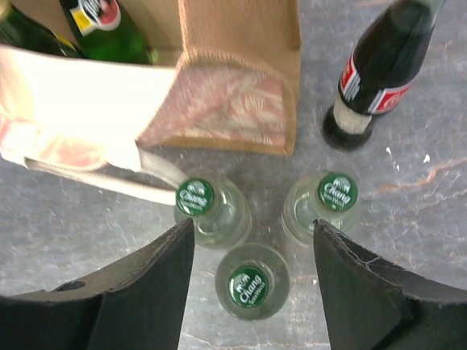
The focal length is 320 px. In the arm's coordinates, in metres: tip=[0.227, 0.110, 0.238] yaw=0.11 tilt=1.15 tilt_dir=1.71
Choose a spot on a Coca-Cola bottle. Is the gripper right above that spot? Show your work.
Coca-Cola bottle: pixel (385, 60)
Spot straight below the gripper: (265, 258)
Offset right in the image ~ 0.094 m
Offset up in the image ~ 0.133 m
Image right, in the arm's axes = (cos(yaw), sin(yaw)) = (cos(0.11), sin(0.11)) = (0.994, 0.110)
Image up, in the arm's axes = (-sin(yaw), cos(yaw)) = (-0.110, 0.994)
Move = offset right * image right + offset up * image up = 0.094 * (0.994, 0.110) + 0.133 * (-0.110, 0.994) = (0.079, 0.143) m
Goal = tip + move = (0.227, 0.110) + (0.079, 0.143) = (0.306, 0.253) m
Length of the move = sqrt(0.079**2 + 0.143**2) = 0.163 m
Lined up (within 0.02 m)? 0.163 >= 0.02, so no
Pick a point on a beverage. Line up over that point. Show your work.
Beverage: pixel (252, 277)
Spot straight below the gripper: (265, 258)
Offset right in the image ~ -0.004 m
Offset up in the image ~ -0.023 m
Image right, in the arm's axes = (cos(yaw), sin(yaw)) = (cos(0.11), sin(0.11)) = (0.994, 0.110)
Image up, in the arm's axes = (-sin(yaw), cos(yaw)) = (-0.110, 0.994)
Move = offset right * image right + offset up * image up = -0.004 * (0.994, 0.110) + (-0.023) * (-0.110, 0.994) = (-0.001, -0.023) m
Goal = tip + move = (0.227, 0.110) + (-0.001, -0.023) = (0.226, 0.087) m
Length of the move = sqrt((-0.001)**2 + (-0.023)**2) = 0.023 m
Lined up before moving (within 0.02 m)? 0.023 >= 0.02, so no
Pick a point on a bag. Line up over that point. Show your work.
Bag: pixel (220, 90)
Spot straight below the gripper: (265, 258)
Offset right in the image ~ -0.027 m
Offset up in the image ~ 0.105 m
Image right, in the arm's axes = (cos(yaw), sin(yaw)) = (cos(0.11), sin(0.11)) = (0.994, 0.110)
Image up, in the arm's axes = (-sin(yaw), cos(yaw)) = (-0.110, 0.994)
Move = offset right * image right + offset up * image up = -0.027 * (0.994, 0.110) + 0.105 * (-0.110, 0.994) = (-0.038, 0.101) m
Goal = tip + move = (0.227, 0.110) + (-0.038, 0.101) = (0.189, 0.211) m
Length of the move = sqrt((-0.038)**2 + 0.101**2) = 0.108 m
Lined up before moving (within 0.02 m)? 0.108 >= 0.02, so no
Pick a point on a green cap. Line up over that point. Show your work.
Green cap: pixel (336, 189)
Spot straight below the gripper: (265, 258)
Offset right in the image ~ 0.052 m
Offset up in the image ~ 0.034 m
Image right, in the arm's axes = (cos(yaw), sin(yaw)) = (cos(0.11), sin(0.11)) = (0.994, 0.110)
Image up, in the arm's axes = (-sin(yaw), cos(yaw)) = (-0.110, 0.994)
Move = offset right * image right + offset up * image up = 0.052 * (0.994, 0.110) + 0.034 * (-0.110, 0.994) = (0.048, 0.040) m
Goal = tip + move = (0.227, 0.110) + (0.048, 0.040) = (0.275, 0.150) m
Length of the move = sqrt(0.048**2 + 0.040**2) = 0.062 m
Lined up before moving (within 0.02 m)? 0.062 >= 0.02, so no
